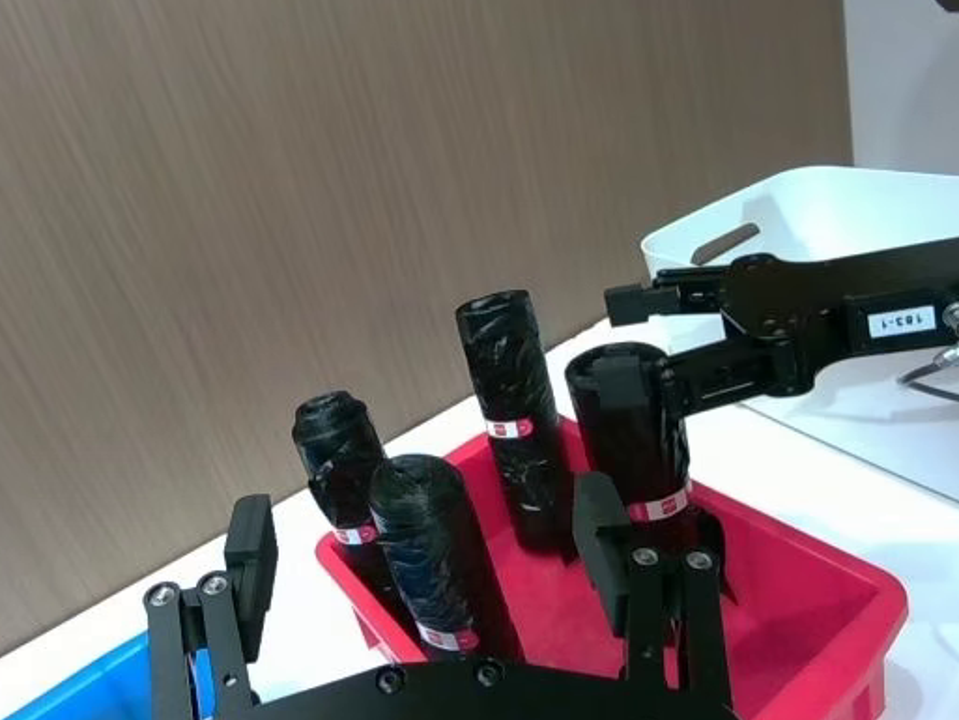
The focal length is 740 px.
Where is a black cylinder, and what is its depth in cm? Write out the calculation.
Location: (421, 509)
Edge pixels: (395, 579), (487, 548)
Size in pixels = √((487 − 395)² + (579 − 548)²) = 97 px
Physical size ≈ 4.1 cm
Depth = focal length × physical size / size in pixels = 740 × 4.1 / 97 = 31.3 cm
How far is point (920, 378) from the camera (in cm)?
38.9
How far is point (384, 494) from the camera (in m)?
0.30
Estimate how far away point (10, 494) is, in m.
0.51
